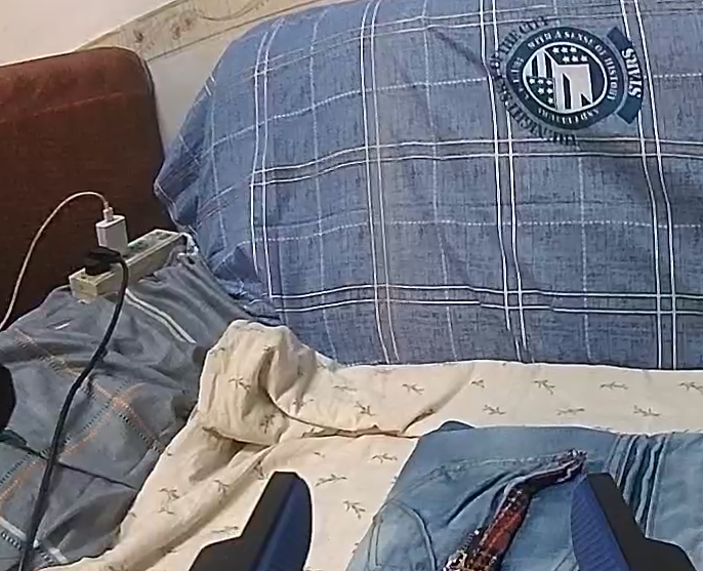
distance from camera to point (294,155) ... 75.7 cm
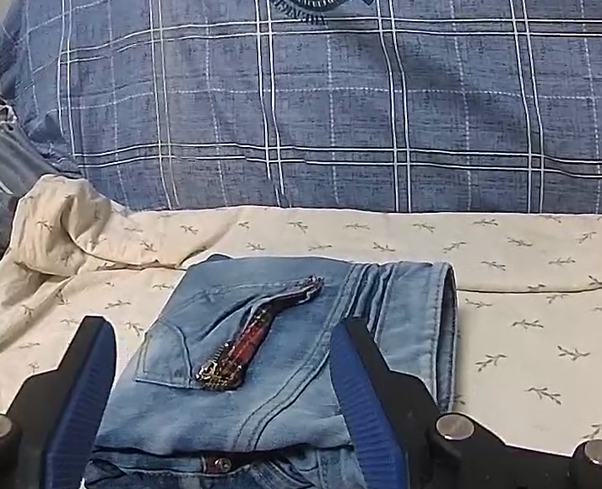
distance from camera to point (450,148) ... 55.7 cm
